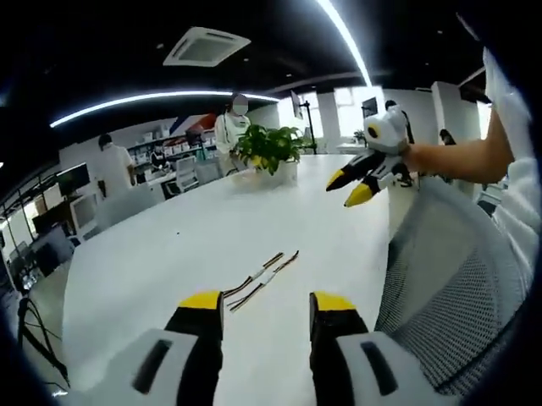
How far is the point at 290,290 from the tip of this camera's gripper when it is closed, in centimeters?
18.0

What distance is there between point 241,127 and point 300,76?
3.94m

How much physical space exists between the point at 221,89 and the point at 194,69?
1.52m

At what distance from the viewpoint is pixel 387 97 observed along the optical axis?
3695mm

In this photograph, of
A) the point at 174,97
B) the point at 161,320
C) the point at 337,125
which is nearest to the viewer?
the point at 161,320

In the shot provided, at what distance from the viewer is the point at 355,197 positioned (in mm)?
271

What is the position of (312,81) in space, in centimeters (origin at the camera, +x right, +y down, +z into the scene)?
(132.9, -393.1, 428.2)

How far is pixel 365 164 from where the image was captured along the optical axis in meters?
0.29

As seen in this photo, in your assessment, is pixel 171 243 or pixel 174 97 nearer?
pixel 171 243

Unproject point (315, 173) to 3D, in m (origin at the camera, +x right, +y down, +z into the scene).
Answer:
(0.285, -0.228, 1.063)

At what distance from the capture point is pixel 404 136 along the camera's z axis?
0.719ft

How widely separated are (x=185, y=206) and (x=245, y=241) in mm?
543

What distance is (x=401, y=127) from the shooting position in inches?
8.24

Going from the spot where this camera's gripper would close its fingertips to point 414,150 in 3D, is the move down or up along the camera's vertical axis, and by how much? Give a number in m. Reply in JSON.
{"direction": "up", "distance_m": 0.162}

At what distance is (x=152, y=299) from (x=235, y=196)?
0.63 meters

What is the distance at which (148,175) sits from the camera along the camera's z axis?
439.9 cm

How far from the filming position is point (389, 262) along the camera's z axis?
30.2 centimetres

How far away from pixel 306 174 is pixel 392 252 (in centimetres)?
81.4

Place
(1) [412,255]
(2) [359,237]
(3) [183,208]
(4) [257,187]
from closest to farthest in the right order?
1. (1) [412,255]
2. (2) [359,237]
3. (3) [183,208]
4. (4) [257,187]

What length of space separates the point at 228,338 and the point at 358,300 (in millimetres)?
203

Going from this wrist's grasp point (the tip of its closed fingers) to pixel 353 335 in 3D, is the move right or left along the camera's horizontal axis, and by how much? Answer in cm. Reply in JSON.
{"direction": "right", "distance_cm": 3.9}

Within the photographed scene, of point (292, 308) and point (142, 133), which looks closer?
point (292, 308)

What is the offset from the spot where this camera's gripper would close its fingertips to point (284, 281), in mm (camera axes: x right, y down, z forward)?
(29, 76, 177)

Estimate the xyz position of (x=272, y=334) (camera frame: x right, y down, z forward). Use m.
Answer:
(0.004, 0.171, 0.204)

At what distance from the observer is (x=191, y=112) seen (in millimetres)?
5126

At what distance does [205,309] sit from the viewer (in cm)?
7.9
